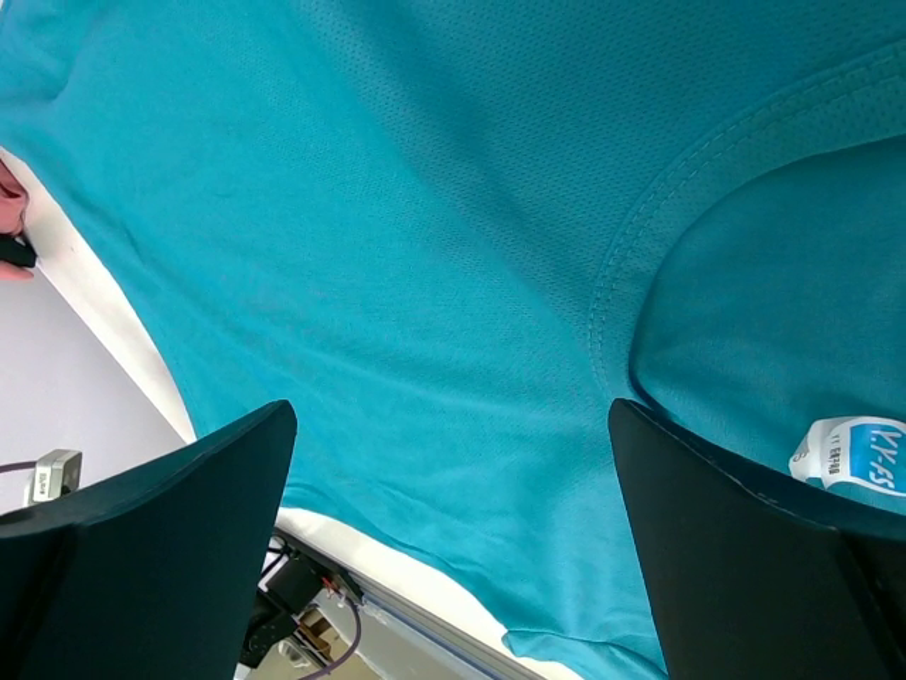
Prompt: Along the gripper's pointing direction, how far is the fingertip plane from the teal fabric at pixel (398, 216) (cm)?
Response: The gripper's remaining advance to be level with the teal fabric at pixel (398, 216) is 8.6 cm.

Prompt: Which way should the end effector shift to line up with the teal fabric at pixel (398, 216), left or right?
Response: The lateral correction needed for the teal fabric at pixel (398, 216) is to the left.

